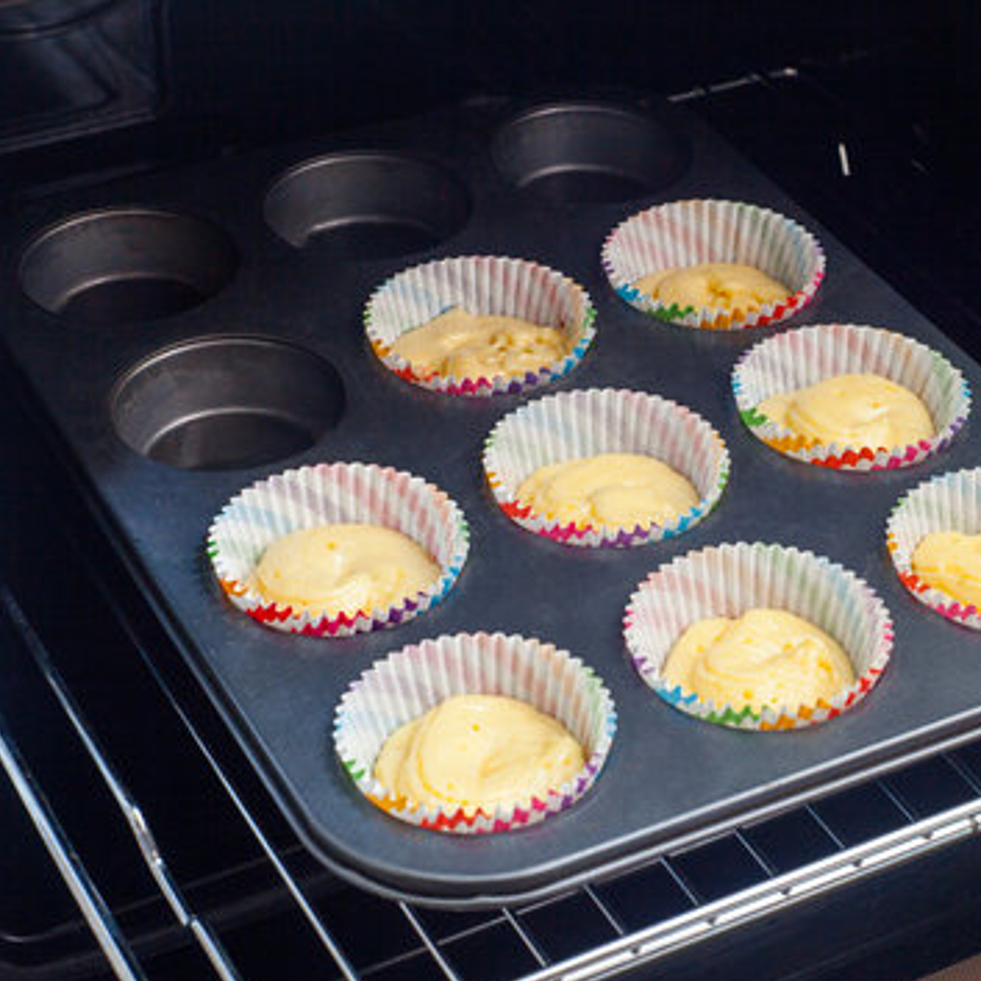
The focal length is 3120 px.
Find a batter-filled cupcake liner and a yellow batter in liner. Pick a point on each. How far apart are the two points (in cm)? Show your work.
Batter-filled cupcake liner: pixel (473, 676), depth ≈ 84.2 cm
Yellow batter in liner: pixel (479, 754), depth ≈ 82.2 cm
Gap in the image plane ≈ 2.0 cm
Depth gap = 84.2 - 82.2 = 2.0 cm
Straight-line distance = √(gap in the image plane² + depth gap²) = √(2.0² + 2.0²) = 2.8 cm
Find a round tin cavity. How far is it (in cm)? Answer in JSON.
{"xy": [226, 404], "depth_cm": 93.3}
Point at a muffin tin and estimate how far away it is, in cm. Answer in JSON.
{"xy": [295, 379], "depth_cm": 92.8}
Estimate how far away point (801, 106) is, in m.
1.045
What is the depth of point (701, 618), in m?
0.866
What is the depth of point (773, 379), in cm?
93.0
